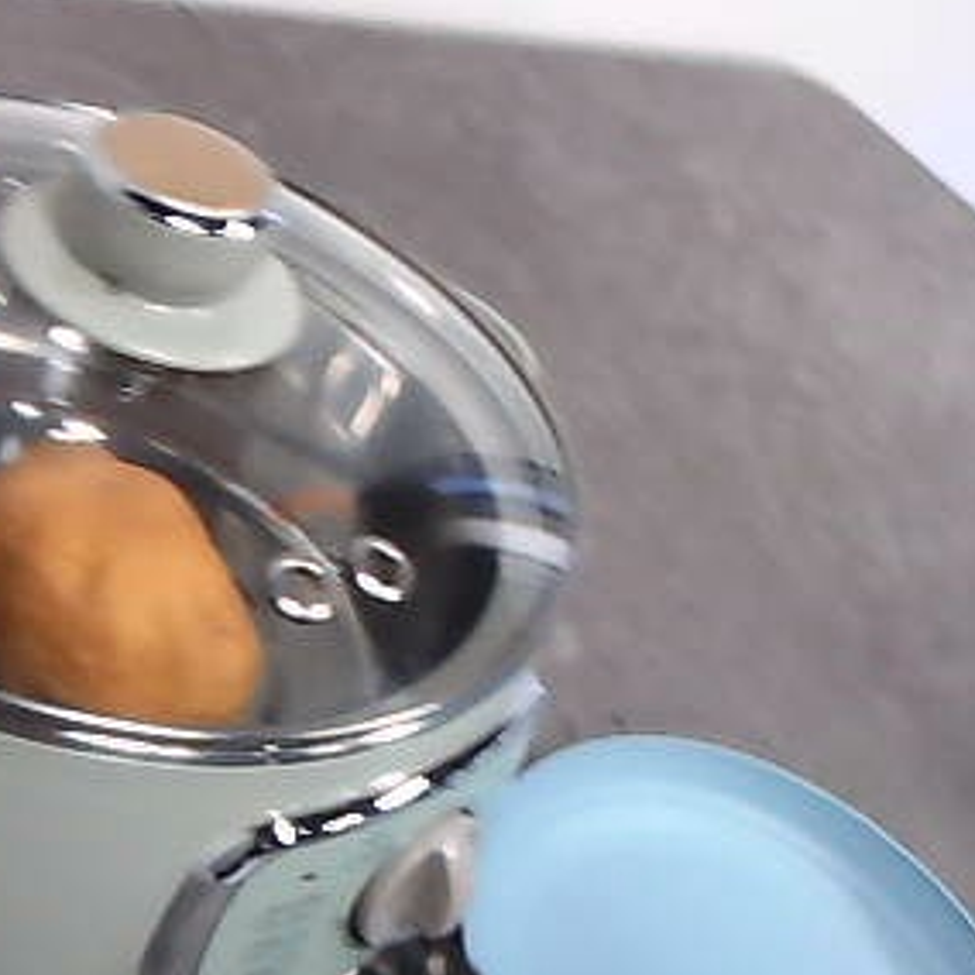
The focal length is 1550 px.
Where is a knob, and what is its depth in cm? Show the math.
Position in the image: (180, 197)
Edges: (77, 158), (274, 354)
Apparent span = √((274 − 77)² + (354 − 158)²) = 278 px
Real span ≈ 5.8 cm
Distance = focal length × real span / apparent span = 1550 × 5.8 / 278 = 32.3 cm
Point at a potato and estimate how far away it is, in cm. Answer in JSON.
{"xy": [108, 581], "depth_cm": 37.1}
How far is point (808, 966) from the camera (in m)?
0.51
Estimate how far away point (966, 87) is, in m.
1.36
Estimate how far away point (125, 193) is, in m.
0.33
